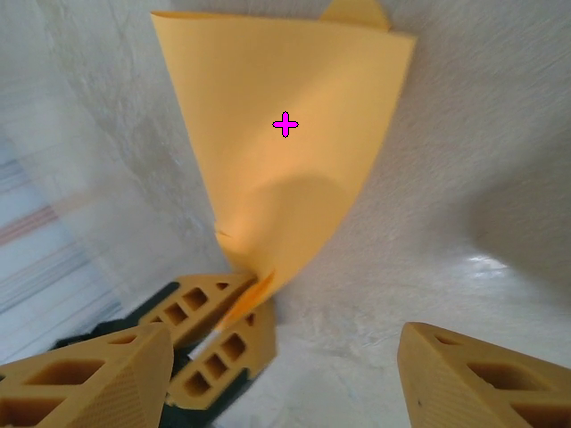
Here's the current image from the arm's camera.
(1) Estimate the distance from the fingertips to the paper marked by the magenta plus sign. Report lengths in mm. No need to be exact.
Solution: 65
